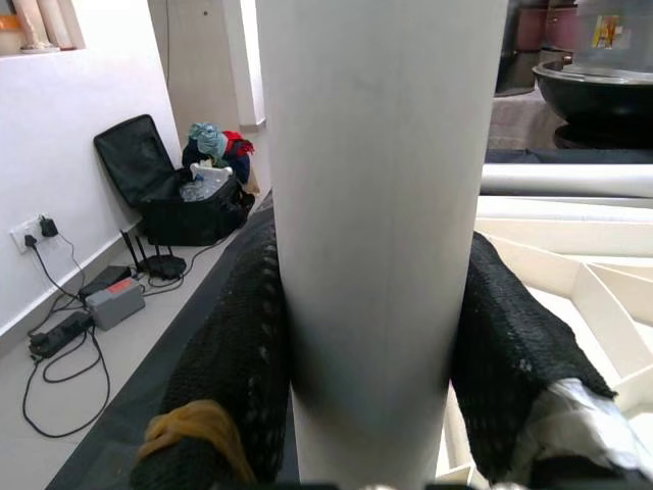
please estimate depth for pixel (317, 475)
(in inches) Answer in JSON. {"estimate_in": 3.4}
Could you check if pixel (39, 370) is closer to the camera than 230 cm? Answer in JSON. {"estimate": true}
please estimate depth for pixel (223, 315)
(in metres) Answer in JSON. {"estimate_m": 0.067}
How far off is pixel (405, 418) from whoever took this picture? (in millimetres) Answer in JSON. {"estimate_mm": 73}
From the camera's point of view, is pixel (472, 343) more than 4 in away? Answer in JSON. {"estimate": false}
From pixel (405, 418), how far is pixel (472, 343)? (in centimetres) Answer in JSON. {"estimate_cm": 1.9}
